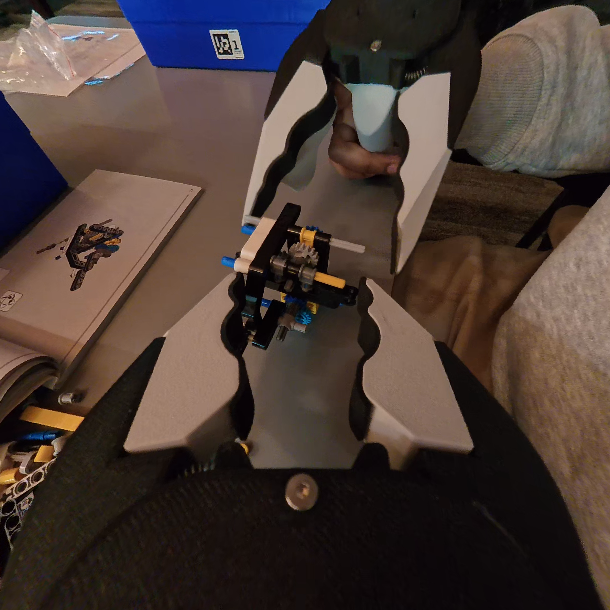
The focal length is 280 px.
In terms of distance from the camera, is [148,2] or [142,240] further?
[148,2]

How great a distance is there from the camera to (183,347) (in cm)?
8.8

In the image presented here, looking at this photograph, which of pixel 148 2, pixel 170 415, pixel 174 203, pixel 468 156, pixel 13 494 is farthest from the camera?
pixel 148 2

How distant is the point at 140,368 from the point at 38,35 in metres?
0.614

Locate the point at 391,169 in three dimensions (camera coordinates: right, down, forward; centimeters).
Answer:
(6.5, -10.3, 20.7)

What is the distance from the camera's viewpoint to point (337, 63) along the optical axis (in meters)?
0.161

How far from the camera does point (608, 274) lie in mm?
140

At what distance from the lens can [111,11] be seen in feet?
8.492

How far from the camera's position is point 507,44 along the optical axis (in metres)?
0.202

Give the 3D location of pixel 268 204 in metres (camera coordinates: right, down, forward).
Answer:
(-0.023, -0.063, 0.172)

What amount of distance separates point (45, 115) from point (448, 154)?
0.498 metres

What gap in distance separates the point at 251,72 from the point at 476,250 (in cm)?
38.9

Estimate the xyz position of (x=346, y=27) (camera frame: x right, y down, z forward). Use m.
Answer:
(0.023, -0.153, 0.152)

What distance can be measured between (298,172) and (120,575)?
20.5cm

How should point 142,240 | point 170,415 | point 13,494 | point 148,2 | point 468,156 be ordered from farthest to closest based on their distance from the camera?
point 148,2, point 468,156, point 142,240, point 13,494, point 170,415

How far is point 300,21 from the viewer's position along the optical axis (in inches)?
12.86

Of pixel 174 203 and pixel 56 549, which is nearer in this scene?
pixel 56 549

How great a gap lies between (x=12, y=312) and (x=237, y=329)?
0.218 metres

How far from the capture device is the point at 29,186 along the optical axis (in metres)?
0.249

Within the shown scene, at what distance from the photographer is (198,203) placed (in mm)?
260

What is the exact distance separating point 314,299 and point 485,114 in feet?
0.709

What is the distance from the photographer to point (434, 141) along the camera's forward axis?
13.8 cm

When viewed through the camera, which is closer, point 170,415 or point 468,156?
point 170,415
